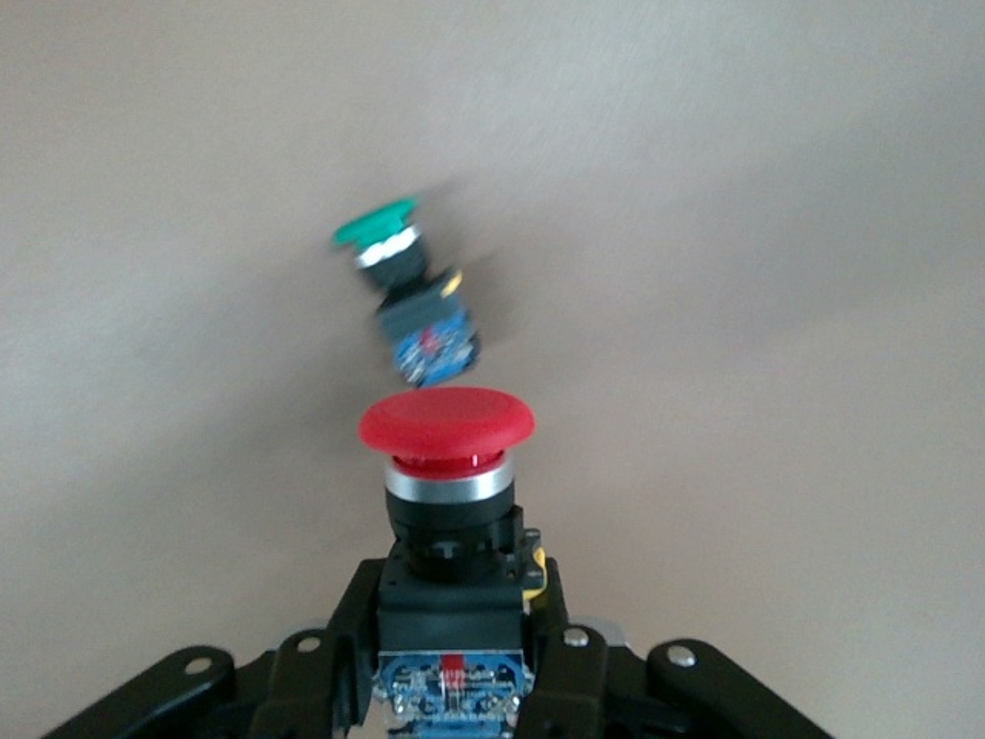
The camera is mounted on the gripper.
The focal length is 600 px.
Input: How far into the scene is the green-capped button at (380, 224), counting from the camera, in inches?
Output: 9.8 inches
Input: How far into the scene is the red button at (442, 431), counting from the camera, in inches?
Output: 5.1 inches
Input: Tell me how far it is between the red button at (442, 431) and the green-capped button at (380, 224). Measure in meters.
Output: 0.147 meters
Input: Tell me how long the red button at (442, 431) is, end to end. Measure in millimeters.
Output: 39 millimeters
